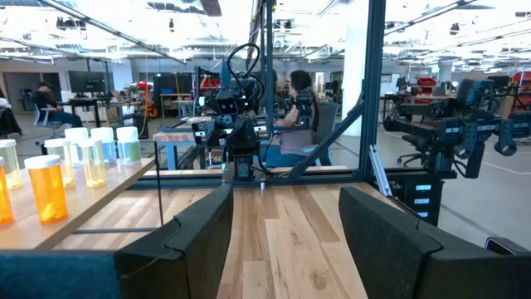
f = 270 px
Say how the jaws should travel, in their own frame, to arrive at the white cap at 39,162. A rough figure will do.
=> 22 cm left, 4 cm down, 13 cm forward
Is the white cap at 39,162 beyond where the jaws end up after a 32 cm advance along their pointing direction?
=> no
